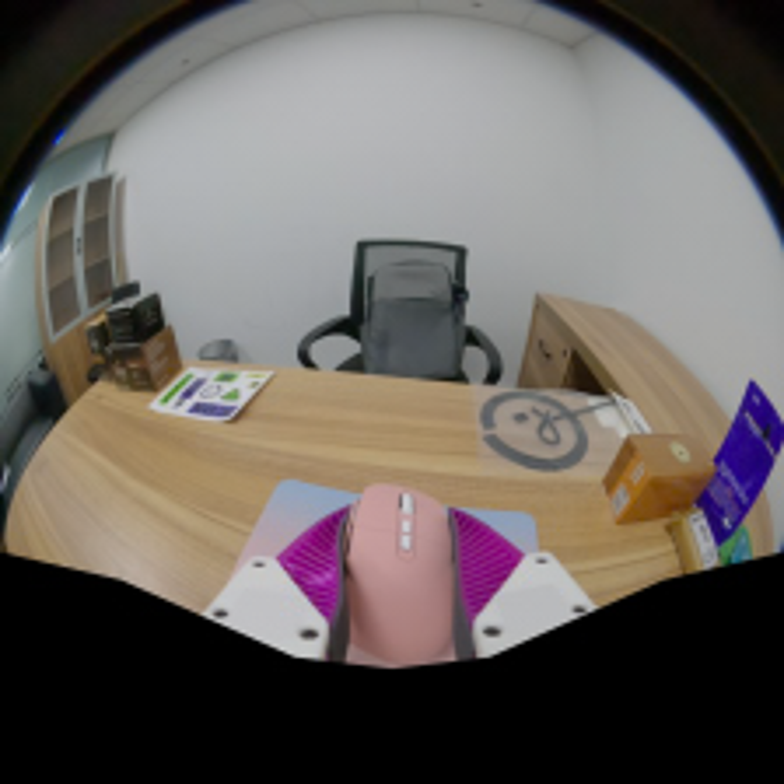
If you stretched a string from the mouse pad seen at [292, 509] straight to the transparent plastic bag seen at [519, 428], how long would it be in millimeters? roughly 301 millimeters
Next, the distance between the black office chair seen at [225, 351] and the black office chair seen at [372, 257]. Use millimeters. roughly 1309 millimeters
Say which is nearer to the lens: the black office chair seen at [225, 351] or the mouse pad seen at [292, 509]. the mouse pad
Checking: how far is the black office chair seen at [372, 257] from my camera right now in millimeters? roughly 1119 millimeters
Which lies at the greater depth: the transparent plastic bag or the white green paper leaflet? the white green paper leaflet
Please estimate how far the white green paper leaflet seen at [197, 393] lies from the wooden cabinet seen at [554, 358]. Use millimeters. roughly 963 millimeters
